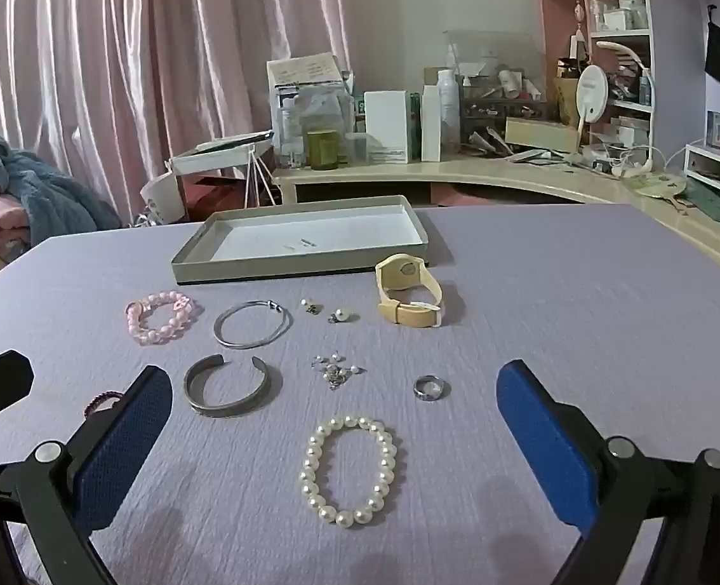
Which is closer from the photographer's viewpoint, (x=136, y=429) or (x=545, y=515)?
(x=136, y=429)

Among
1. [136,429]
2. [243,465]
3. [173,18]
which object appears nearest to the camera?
[136,429]

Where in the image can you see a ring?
(430, 387)

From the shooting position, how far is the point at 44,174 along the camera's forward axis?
3.148 ft

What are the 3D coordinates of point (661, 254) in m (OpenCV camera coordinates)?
(0.412, -0.039, 0.416)

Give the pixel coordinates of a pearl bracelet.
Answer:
(349, 471)

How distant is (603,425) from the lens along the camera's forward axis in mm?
217

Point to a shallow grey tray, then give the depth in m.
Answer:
(301, 271), 0.424 m

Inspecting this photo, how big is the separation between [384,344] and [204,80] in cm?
115.6

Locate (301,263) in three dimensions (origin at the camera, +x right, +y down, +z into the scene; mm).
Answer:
(-62, -31, 418)

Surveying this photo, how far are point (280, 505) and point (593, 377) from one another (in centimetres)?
23.5

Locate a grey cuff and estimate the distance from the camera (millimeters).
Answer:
(232,387), 279 millimeters

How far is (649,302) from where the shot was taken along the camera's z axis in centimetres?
32.9

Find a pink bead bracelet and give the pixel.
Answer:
(162, 317)

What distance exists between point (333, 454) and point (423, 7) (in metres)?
1.305

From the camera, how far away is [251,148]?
812 mm

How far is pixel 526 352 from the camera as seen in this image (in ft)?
0.960

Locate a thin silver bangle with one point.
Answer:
(252,325)

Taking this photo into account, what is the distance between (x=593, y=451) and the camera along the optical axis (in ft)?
0.223

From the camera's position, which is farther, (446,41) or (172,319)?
(446,41)

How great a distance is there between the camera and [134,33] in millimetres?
877

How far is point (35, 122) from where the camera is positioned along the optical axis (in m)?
1.023

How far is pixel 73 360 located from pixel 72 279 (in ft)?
0.742
